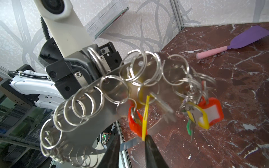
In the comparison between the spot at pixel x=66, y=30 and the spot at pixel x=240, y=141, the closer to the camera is the spot at pixel x=66, y=30.
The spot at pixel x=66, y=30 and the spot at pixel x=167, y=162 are 38 centimeters apart.
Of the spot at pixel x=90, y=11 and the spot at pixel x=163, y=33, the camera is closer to the spot at pixel x=90, y=11.
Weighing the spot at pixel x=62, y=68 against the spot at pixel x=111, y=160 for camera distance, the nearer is the spot at pixel x=111, y=160.
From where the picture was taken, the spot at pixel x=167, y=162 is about 28 centimeters away.
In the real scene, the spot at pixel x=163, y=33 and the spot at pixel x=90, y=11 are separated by 51 centimeters, point to point.
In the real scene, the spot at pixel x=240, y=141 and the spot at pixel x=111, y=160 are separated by 33 centimeters, point to point.
